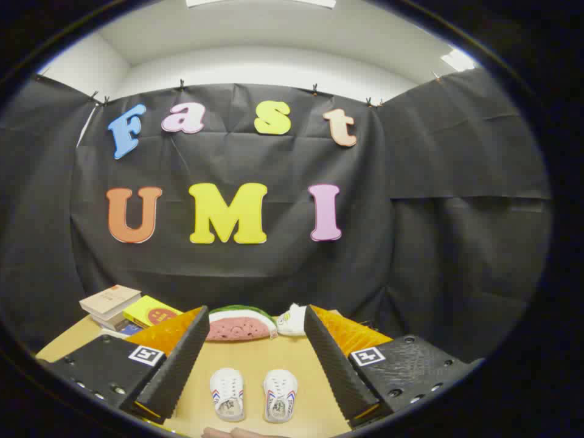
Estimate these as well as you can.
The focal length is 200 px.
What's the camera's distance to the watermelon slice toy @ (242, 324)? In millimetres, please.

537

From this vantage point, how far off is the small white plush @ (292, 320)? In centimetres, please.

59

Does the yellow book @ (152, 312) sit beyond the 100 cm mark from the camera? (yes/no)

no

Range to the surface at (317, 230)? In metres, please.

0.91

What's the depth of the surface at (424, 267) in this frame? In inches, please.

29

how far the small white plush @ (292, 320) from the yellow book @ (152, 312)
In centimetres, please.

50

